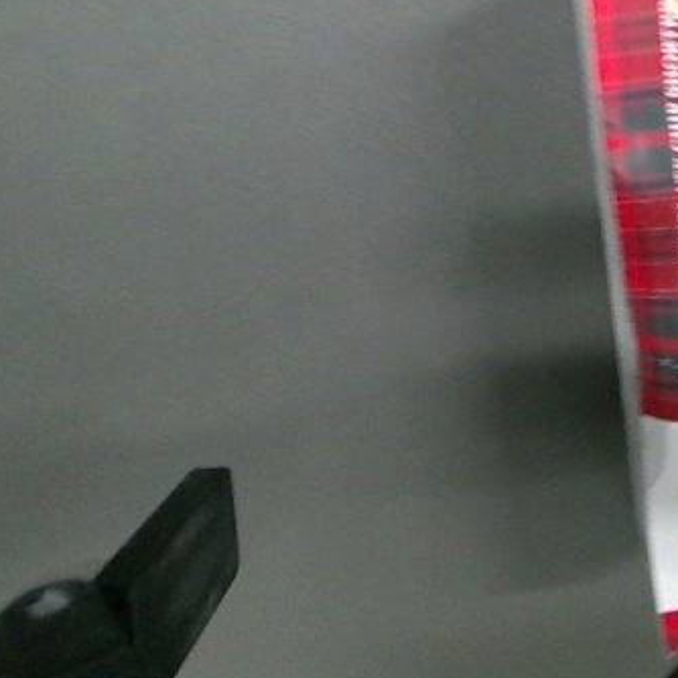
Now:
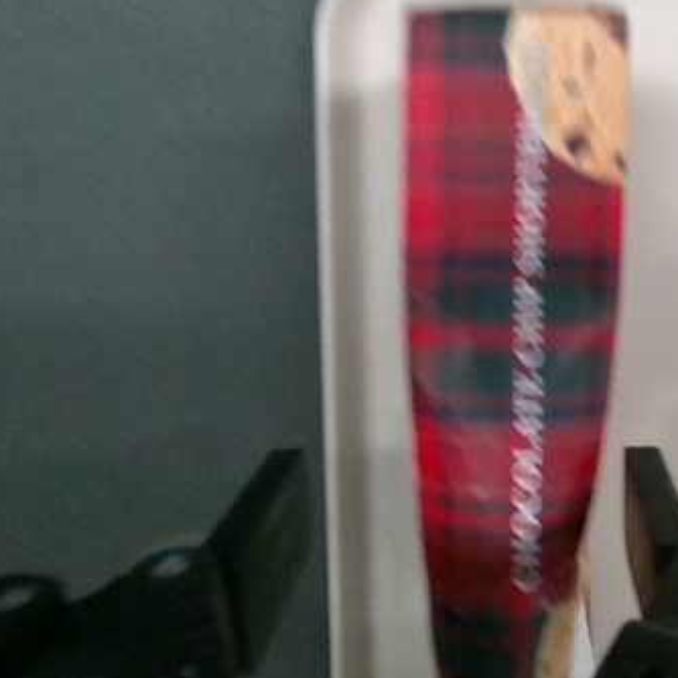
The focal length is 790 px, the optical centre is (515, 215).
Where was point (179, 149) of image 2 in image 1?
out of view
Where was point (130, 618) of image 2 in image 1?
on the gripper
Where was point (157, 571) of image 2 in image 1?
on the gripper
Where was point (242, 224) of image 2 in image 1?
out of view
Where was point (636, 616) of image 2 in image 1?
on the gripper
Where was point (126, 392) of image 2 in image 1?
out of view
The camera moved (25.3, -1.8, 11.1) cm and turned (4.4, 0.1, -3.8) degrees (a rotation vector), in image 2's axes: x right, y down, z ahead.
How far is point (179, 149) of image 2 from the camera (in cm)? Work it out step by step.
Same point in image 1: out of view, so can't triangulate
Estimated depth ~ 20.9 cm
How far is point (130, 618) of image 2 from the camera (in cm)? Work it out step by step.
Same point in image 1: it moves with the camera, so can't triangulate
Estimated depth ~ 10.5 cm
